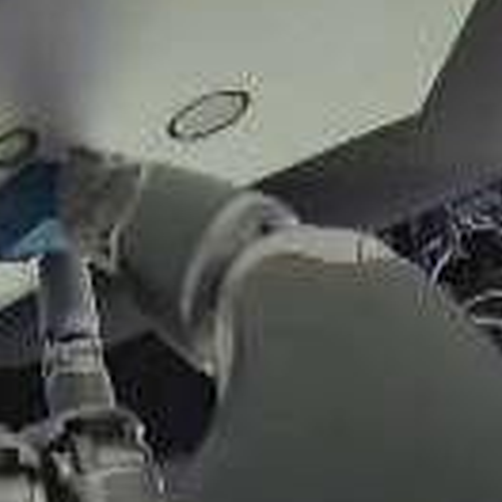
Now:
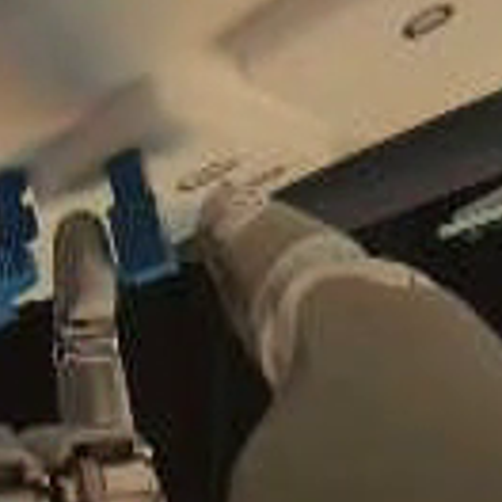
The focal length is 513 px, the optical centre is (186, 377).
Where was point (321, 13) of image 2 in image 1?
out of view
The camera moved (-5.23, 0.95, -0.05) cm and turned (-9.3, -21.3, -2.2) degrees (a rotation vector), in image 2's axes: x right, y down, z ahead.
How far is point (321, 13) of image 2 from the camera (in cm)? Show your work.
Match in image 1: out of view, so can't triangulate
Depth by eye ≈ 8.8 cm
